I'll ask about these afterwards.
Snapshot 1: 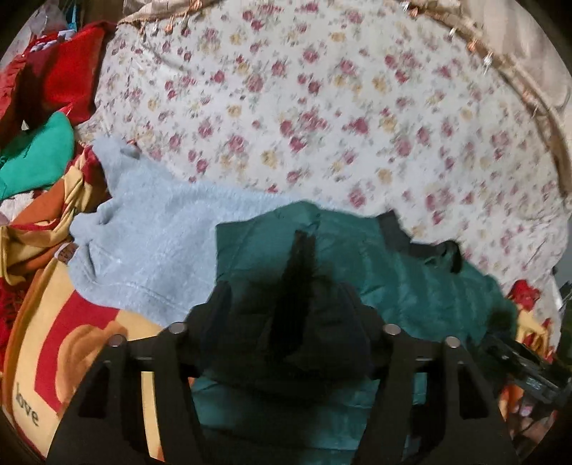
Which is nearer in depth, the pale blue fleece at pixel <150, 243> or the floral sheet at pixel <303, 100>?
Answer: The pale blue fleece
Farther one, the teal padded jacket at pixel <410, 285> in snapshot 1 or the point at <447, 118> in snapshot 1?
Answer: The point at <447, 118> in snapshot 1
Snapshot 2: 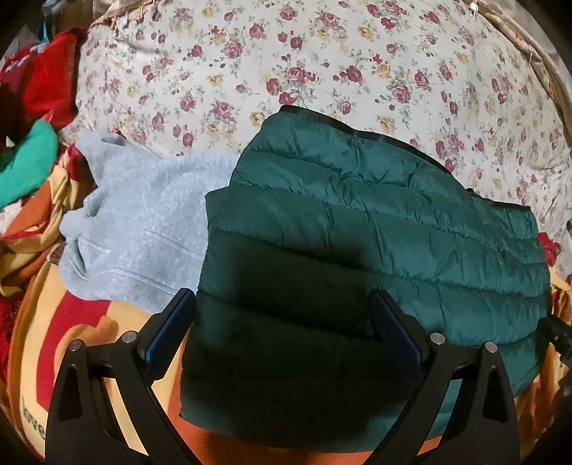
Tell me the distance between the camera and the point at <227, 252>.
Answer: 13.3 cm
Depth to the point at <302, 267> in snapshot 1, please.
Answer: 20.4 cm
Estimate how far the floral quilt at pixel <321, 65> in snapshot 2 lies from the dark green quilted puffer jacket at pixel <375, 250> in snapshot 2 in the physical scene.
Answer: 26.1 cm
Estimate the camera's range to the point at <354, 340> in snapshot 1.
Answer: 7.9 cm
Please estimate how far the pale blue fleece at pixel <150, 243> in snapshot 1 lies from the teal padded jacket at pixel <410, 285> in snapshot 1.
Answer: 29.2 cm
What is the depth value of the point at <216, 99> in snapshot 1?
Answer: 31.1 cm
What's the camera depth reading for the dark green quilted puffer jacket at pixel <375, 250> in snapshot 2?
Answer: 12.9 cm
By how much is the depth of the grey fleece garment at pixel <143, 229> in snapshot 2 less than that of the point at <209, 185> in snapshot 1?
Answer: 10.0 cm
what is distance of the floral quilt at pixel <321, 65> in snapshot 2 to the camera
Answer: 23.1 cm
